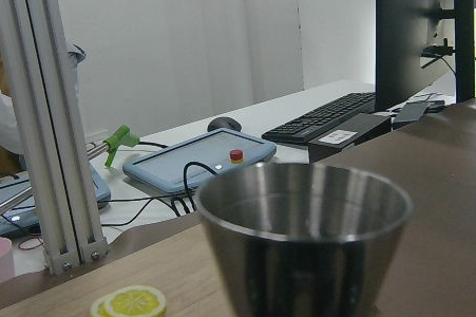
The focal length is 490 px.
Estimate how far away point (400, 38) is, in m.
0.986
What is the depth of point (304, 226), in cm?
13.1
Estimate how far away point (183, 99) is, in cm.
290.3
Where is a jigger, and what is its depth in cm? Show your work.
Location: (287, 287)
Edge pixels: (214, 257), (392, 257)
Span in the image = 392 − 214 = 178 px
Physical span ≈ 3.6 cm
Distance = focal length × physical span ÷ span in the image = 490 × 3.6 ÷ 178 = 9.9 cm
